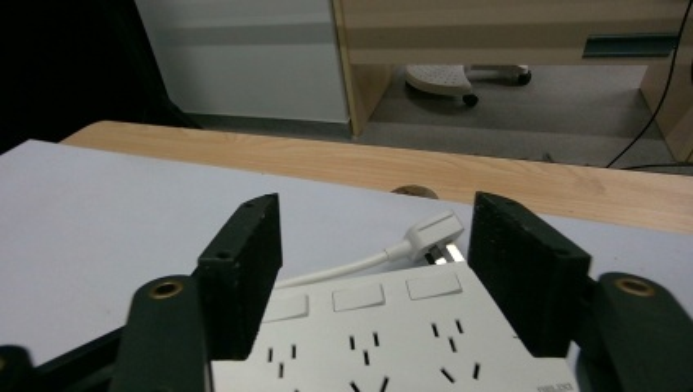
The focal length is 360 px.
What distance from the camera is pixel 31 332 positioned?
0.25 m

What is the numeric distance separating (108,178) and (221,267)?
16.14 inches

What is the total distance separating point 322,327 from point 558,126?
153.3cm

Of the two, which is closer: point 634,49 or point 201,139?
point 201,139

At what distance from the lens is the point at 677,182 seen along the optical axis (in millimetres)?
300

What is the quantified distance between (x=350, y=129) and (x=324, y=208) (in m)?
1.27

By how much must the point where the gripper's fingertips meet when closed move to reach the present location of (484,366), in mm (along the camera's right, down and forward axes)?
(57, 75, 55)

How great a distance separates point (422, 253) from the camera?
234mm

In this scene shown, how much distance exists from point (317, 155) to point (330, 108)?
114.5 centimetres

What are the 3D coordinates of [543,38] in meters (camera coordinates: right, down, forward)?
(0.624, -0.497, 1.114)

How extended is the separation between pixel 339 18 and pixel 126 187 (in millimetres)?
1112

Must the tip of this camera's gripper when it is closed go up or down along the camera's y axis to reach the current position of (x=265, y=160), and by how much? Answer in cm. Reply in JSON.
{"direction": "up", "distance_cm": 4.8}

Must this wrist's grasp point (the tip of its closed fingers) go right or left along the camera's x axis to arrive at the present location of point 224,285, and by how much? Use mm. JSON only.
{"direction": "left", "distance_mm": 32}

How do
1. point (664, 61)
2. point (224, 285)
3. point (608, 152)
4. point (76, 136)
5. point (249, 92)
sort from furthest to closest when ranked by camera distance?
point (249, 92) → point (608, 152) → point (664, 61) → point (76, 136) → point (224, 285)

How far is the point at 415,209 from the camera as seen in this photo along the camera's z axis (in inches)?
11.43

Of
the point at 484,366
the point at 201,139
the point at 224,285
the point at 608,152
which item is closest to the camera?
the point at 224,285

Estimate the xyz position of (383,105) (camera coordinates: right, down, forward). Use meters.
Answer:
(0.185, -0.446, 1.757)

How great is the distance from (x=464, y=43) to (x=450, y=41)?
4.9 cm

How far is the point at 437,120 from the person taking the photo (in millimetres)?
1577

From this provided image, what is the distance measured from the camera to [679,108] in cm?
121.8

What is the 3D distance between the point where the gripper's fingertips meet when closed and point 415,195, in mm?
230

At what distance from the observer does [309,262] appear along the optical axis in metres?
0.26

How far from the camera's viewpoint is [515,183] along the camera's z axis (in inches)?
12.83

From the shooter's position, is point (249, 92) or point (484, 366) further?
point (249, 92)

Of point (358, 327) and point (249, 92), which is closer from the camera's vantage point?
point (358, 327)

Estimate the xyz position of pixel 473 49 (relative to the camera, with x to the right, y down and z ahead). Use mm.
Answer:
(433, -497, 1204)

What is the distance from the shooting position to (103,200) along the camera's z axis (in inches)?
14.40
